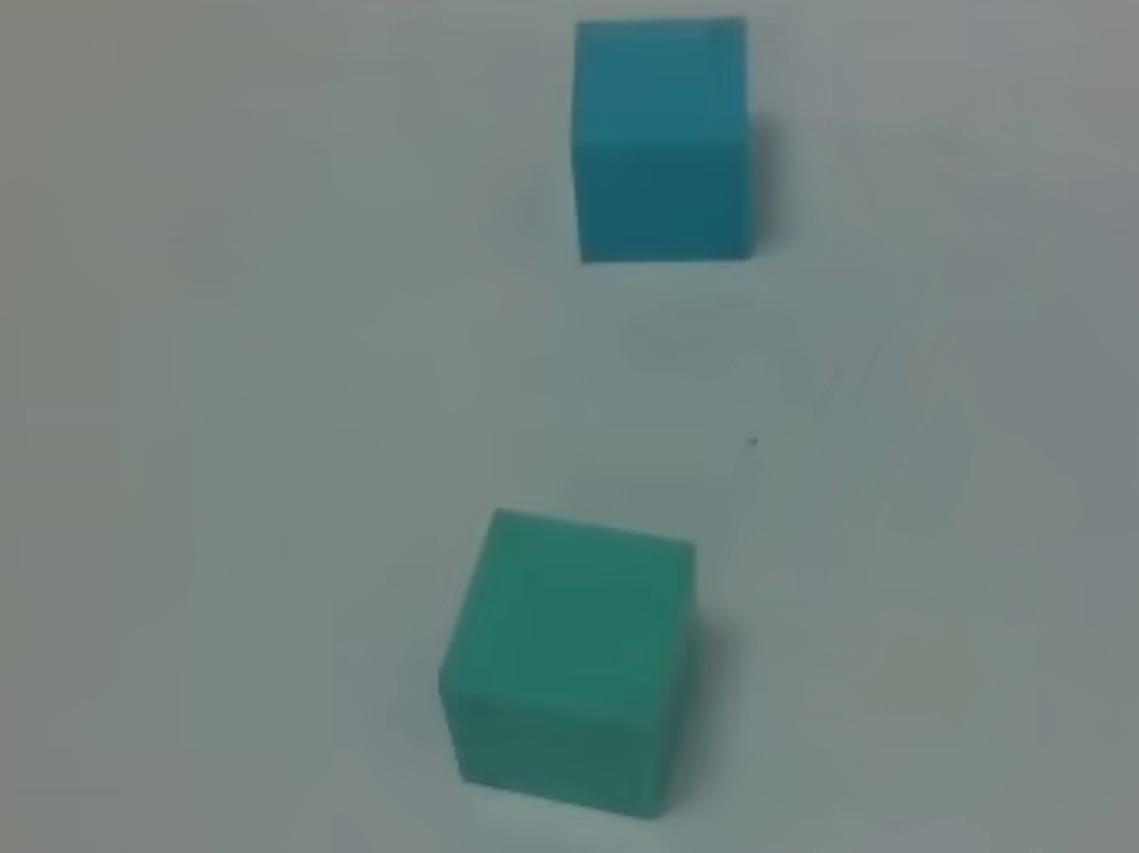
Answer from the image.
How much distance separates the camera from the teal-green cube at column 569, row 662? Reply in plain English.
Its depth is about 36.4 centimetres.
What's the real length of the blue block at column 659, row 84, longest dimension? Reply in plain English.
Roughly 5.4 centimetres.
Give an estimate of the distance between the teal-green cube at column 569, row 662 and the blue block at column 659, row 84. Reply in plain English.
15.6 centimetres or so.
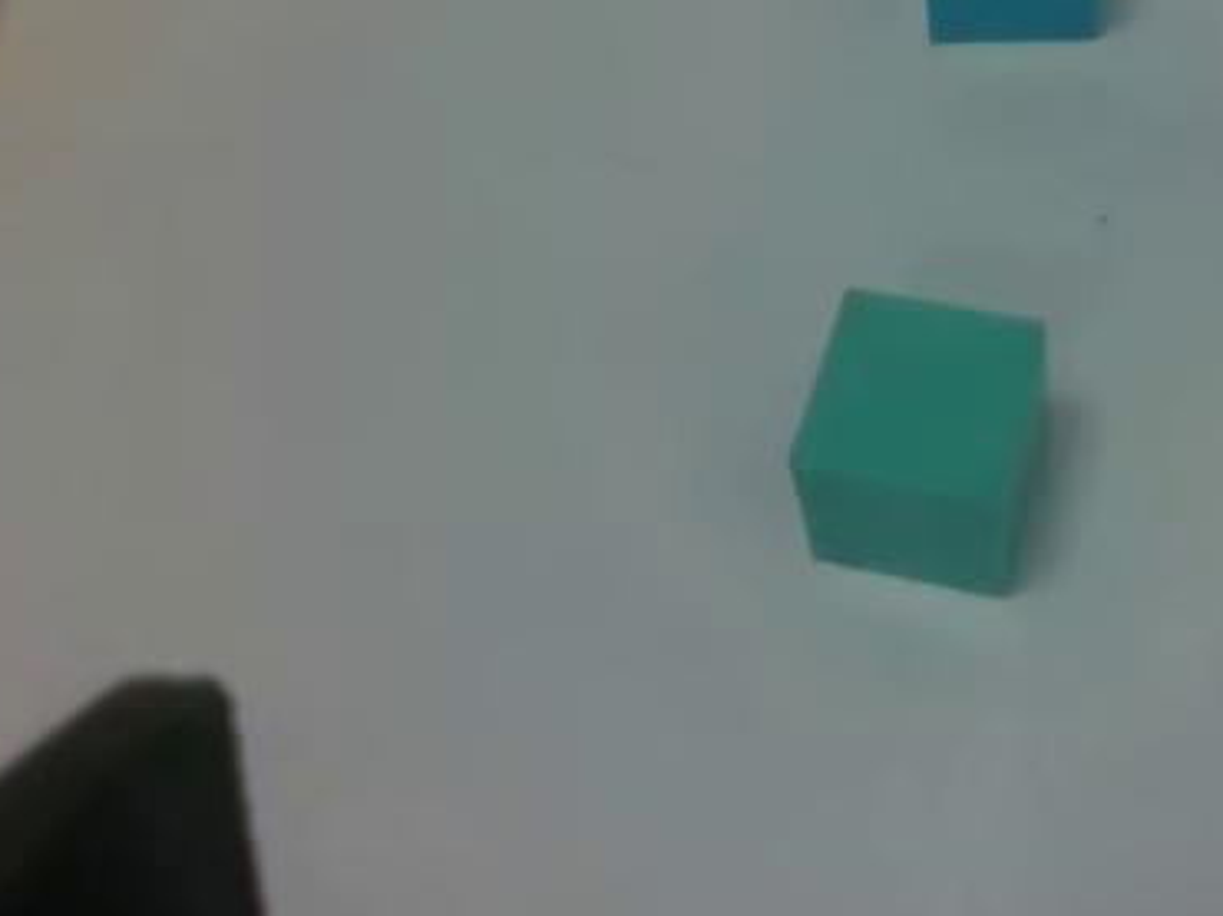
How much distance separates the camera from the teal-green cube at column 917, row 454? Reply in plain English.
Its depth is about 36.3 centimetres.
